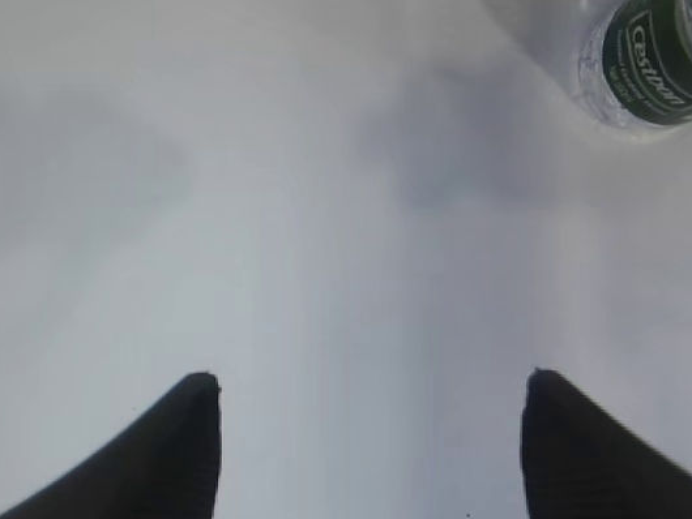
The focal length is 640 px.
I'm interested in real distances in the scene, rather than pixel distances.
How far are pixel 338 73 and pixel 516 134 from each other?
0.084 meters

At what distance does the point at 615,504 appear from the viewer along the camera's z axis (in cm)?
8.2

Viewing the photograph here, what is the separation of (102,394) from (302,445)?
0.086m

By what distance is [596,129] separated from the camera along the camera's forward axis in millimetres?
290

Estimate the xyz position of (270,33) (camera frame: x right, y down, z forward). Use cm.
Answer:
(-3.2, -9.7, 27.6)

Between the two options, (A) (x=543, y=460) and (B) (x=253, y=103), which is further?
(B) (x=253, y=103)

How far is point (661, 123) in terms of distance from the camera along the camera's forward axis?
0.265 metres

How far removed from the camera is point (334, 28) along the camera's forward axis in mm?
279

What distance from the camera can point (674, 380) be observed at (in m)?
0.295

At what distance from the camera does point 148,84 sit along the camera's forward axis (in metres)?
0.272

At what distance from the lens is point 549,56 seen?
28.8cm

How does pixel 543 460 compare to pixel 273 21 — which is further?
pixel 273 21

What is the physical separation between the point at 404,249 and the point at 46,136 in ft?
0.515

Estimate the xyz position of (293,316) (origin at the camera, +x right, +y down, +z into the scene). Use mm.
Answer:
(-23, 25, 279)

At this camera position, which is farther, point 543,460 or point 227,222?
point 227,222

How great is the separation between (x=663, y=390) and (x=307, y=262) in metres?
0.174

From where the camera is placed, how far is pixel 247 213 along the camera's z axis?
277 mm
